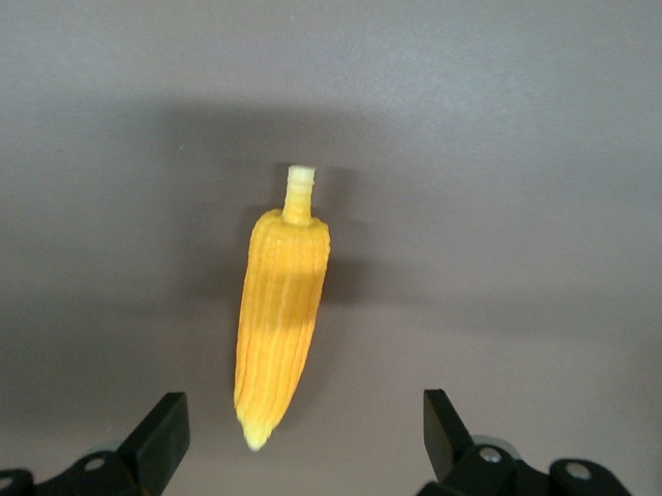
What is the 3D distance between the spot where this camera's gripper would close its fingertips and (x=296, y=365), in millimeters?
95

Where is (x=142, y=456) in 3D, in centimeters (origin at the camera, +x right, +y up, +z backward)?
(-5.5, -6.0, -11.4)

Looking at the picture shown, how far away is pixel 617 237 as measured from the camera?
25.7cm

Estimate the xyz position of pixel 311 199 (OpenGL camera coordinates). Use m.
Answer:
(-0.014, 0.032, -0.257)

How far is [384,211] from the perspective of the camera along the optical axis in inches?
10.17

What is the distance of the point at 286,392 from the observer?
0.262m

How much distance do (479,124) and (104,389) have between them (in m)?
0.334

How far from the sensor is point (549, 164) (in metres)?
0.244

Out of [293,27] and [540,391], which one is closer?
[293,27]

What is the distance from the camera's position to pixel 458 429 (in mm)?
118

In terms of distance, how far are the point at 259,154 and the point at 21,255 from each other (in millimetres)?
187

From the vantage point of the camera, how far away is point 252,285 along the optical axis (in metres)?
0.241

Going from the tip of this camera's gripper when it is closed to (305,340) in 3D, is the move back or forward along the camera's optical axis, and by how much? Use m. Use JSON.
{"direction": "forward", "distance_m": 0.092}

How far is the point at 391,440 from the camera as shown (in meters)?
0.318

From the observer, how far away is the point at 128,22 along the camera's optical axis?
22.8 cm

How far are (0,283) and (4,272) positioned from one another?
0.41 inches

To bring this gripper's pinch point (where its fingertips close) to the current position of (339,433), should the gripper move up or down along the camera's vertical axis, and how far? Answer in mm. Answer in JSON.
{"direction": "down", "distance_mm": 87}

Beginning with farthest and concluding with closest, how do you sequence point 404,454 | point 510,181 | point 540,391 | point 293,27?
1. point 404,454
2. point 540,391
3. point 510,181
4. point 293,27

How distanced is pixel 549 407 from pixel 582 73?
235 millimetres

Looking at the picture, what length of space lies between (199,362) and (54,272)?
121 millimetres

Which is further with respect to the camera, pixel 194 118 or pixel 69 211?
pixel 69 211

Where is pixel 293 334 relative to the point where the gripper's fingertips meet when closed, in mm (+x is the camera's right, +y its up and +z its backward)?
(-14, 8, -81)

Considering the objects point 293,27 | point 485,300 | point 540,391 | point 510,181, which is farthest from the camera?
point 540,391

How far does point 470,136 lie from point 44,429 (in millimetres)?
398

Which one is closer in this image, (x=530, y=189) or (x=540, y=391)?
(x=530, y=189)

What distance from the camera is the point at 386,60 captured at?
0.230 metres

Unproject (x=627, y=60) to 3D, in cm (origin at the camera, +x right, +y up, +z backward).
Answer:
(16.6, 10.7, -22.4)
